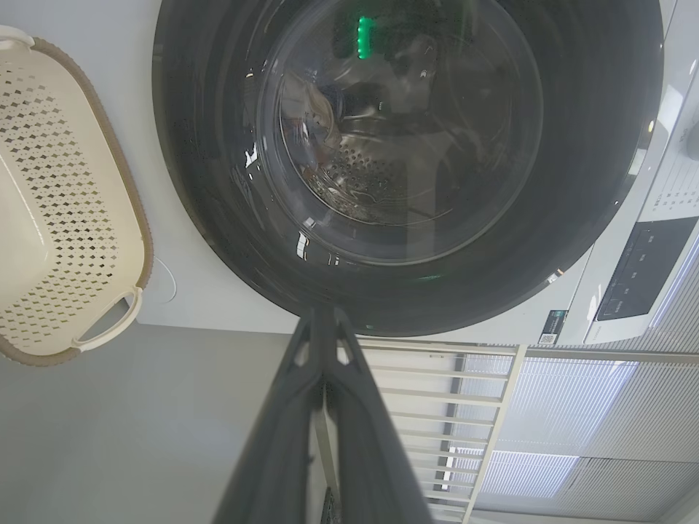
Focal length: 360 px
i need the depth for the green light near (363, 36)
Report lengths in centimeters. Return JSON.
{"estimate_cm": 35.4}
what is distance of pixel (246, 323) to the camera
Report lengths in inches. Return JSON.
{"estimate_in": 21.8}
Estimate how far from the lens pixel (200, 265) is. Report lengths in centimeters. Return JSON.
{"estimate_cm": 49.9}
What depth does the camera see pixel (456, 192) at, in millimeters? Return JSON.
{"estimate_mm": 415}
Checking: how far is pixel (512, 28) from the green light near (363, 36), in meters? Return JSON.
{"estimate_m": 0.141}
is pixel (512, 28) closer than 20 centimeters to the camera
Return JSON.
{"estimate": false}
